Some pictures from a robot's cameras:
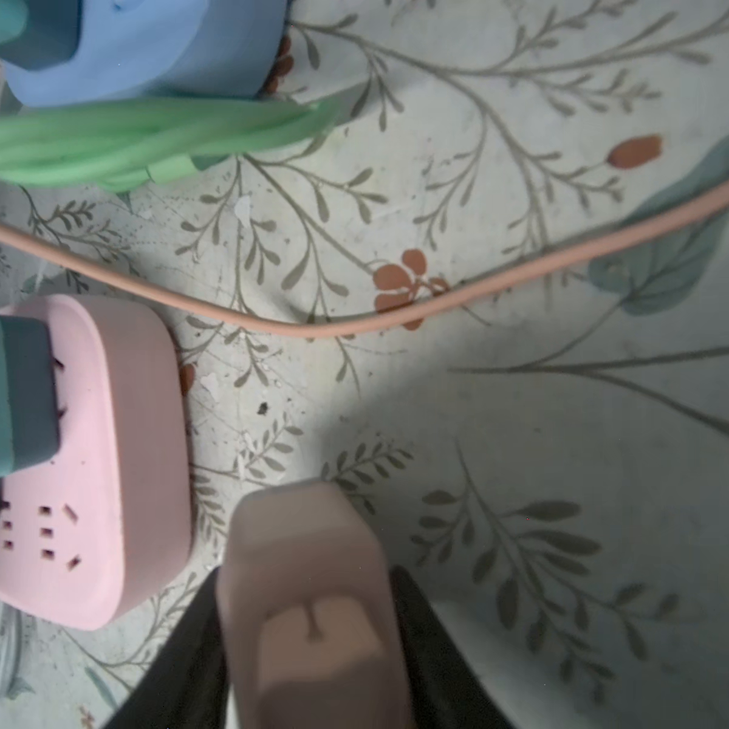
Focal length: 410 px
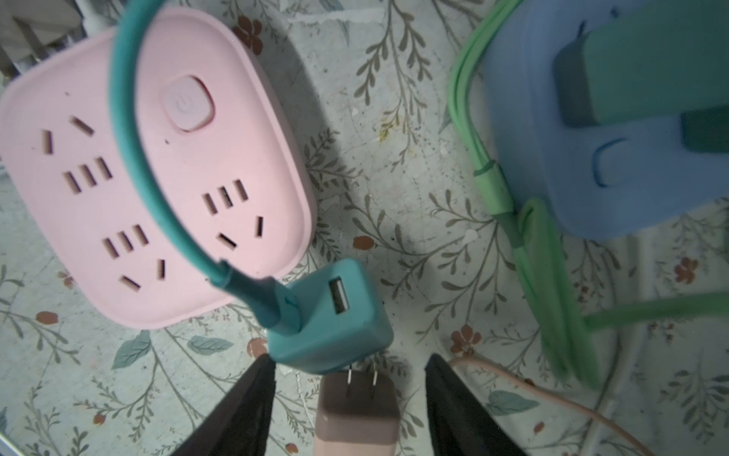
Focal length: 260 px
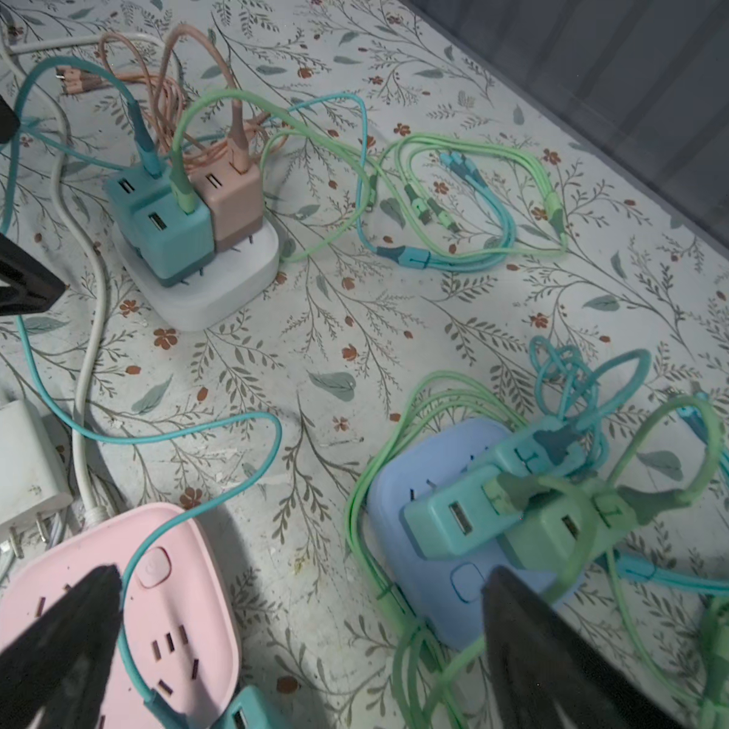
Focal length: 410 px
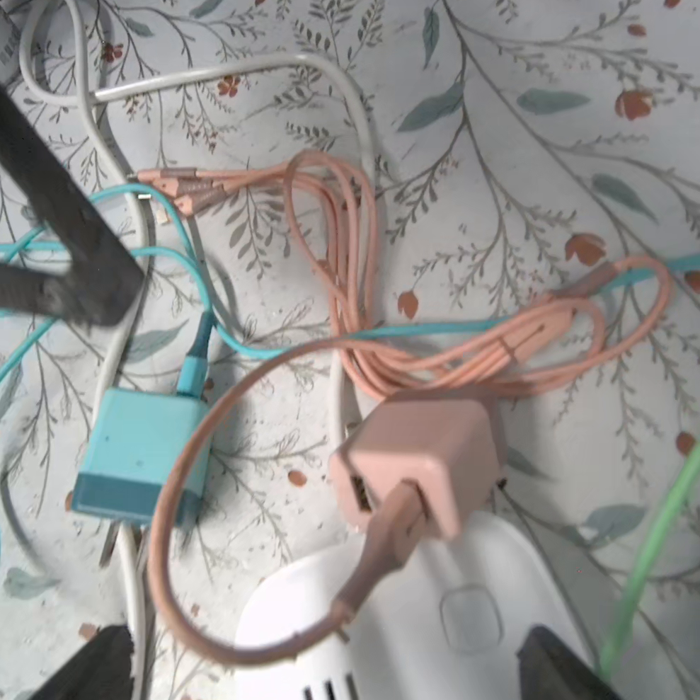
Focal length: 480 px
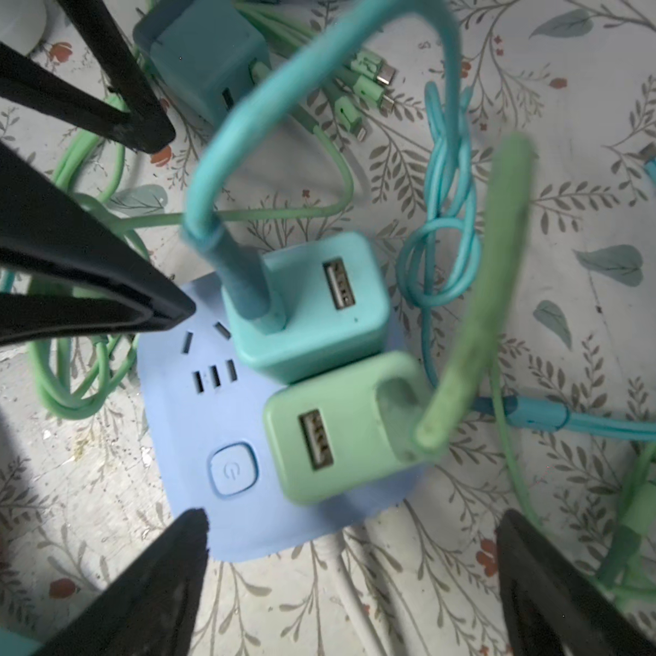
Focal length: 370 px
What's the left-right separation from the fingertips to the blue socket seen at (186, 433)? Left: 5.8 cm
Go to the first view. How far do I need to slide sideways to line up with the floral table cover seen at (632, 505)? Right: 6.5 cm
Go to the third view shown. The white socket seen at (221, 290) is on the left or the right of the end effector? Left
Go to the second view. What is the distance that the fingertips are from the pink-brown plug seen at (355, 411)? 4.6 cm
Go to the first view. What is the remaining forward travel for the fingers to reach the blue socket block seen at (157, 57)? 6.0 cm
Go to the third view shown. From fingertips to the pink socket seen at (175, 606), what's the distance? 13.2 cm
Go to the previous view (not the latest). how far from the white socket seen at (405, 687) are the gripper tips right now 5.2 cm
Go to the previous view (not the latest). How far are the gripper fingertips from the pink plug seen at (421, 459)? 5.1 cm
